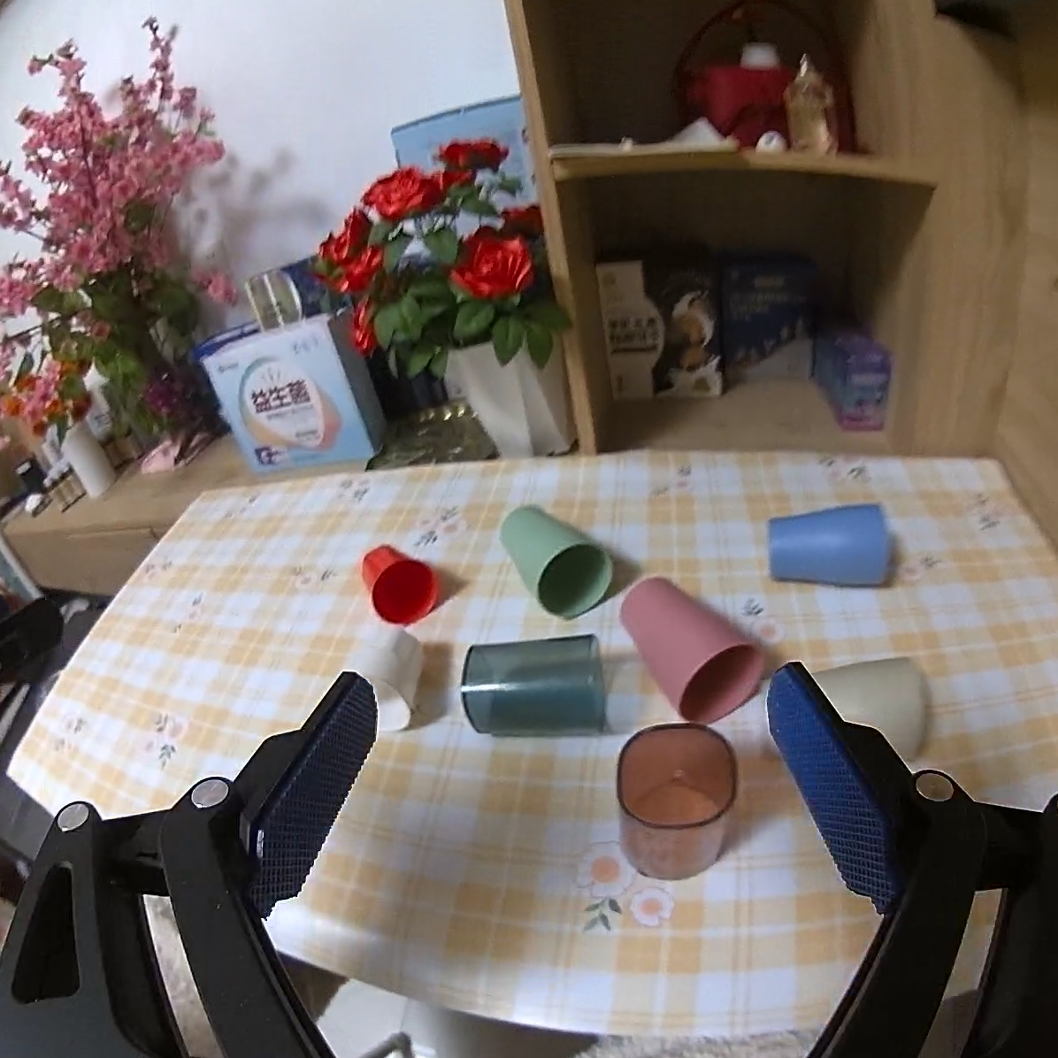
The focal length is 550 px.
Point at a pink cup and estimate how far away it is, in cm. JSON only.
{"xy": [701, 661], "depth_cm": 32.9}
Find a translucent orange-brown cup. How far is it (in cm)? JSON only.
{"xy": [676, 773], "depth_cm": 31.2}
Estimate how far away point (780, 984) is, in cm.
21.3
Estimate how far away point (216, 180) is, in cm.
77.6
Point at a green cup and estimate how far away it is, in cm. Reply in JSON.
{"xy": [583, 569], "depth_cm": 48.3}
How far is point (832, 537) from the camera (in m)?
0.416
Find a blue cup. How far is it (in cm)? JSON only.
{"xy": [839, 545], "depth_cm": 41.2}
